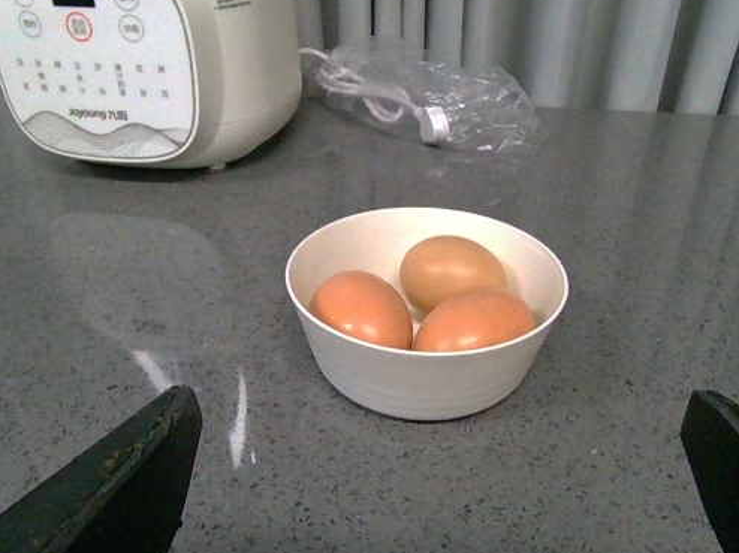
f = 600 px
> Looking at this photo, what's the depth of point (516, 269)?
28cm
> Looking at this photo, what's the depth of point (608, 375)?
26cm
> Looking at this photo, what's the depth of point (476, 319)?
23cm
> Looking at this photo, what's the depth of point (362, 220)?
29cm
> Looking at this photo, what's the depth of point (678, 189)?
45cm
